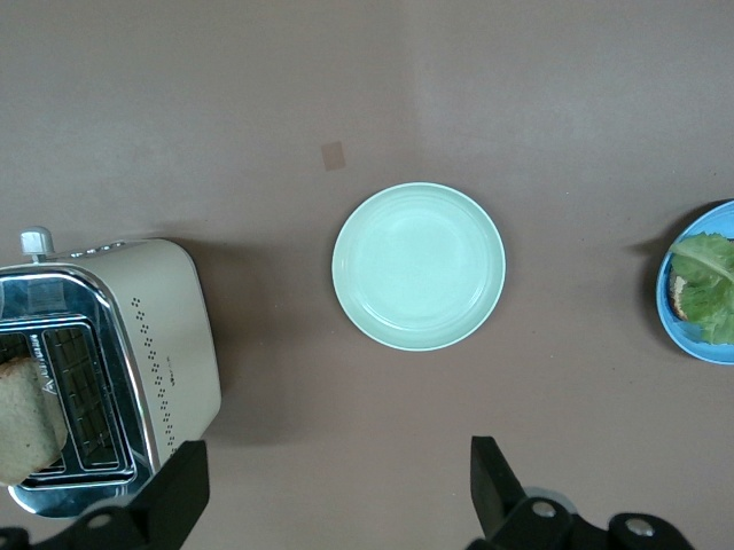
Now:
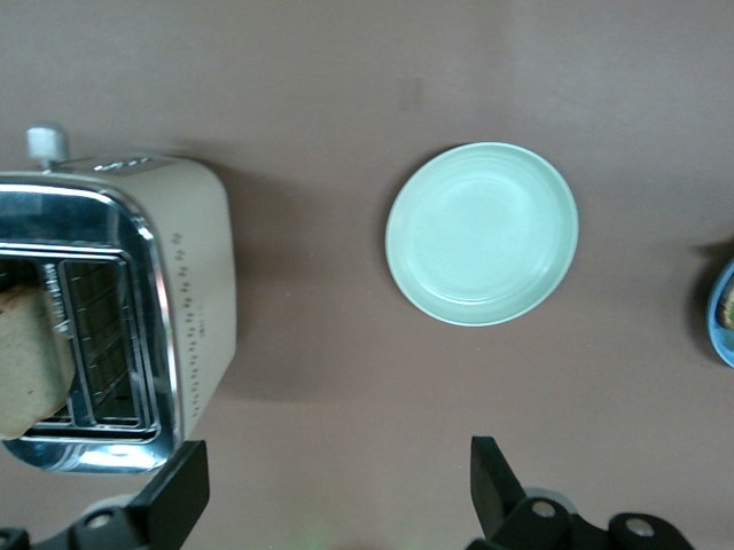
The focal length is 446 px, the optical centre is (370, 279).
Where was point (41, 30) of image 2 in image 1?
[42, 159]
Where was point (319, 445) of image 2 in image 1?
[314, 485]
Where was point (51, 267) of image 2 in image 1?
[35, 337]
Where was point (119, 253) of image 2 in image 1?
[85, 319]
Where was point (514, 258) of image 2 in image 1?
[456, 282]
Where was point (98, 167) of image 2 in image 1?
[75, 255]
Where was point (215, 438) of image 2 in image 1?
[218, 488]
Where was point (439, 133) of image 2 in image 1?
[365, 183]
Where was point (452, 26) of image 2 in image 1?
[357, 96]
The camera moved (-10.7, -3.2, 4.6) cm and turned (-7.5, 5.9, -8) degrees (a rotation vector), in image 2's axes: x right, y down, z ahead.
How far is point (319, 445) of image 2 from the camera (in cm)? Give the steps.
Match in image 1: (314, 485)
Lens distortion: small
Without the rotation = (314, 485) rotated by (7.5, -5.9, 8) degrees = (247, 409)
Shift in x = 247 - 319 = -72 px
Pixels from centre = 247 - 370 = -123 px
Depth = (focal length * move right - pixels from centre * move ahead) / shift = (446 * (-10.7) - (-123) * 4.6) / (-72) = (-4772.2 - (-565.8)) / (-72) = -4206.4 / (-72) = 58.4 cm
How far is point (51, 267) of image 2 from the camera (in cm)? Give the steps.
Match in image 1: (35, 337)
Lens distortion: small
Without the rotation = (35, 337) rotated by (7.5, -5.9, 8) degrees = (-44, 226)
Shift in x = -44 - 51 = -95 px
Pixels from centre = -44 - 370 = -414 px
Depth = (focal length * move right - pixels from centre * move ahead) / shift = (446 * (-10.7) - (-414) * 4.6) / (-95) = (-4772.2 - (-1904.4)) / (-95) = -2867.8 / (-95) = 30.2 cm
